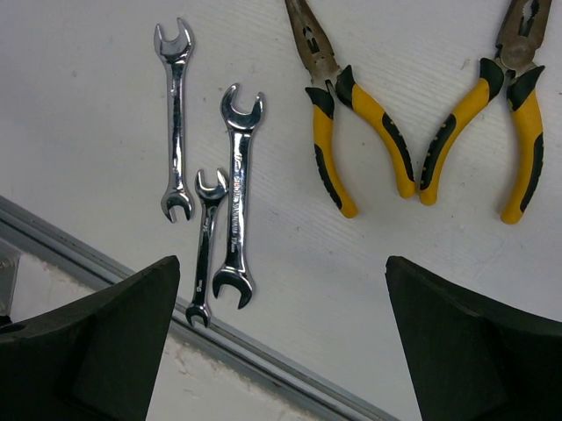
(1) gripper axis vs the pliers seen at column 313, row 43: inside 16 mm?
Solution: no
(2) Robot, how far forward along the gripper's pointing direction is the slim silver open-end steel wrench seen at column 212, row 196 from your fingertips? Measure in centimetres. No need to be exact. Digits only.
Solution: 12
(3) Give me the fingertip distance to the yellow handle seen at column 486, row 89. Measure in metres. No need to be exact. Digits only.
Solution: 0.17
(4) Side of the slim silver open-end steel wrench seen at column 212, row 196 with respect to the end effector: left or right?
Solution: left
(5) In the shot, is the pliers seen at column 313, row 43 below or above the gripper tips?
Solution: above
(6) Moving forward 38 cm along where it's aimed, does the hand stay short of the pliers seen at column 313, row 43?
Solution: no
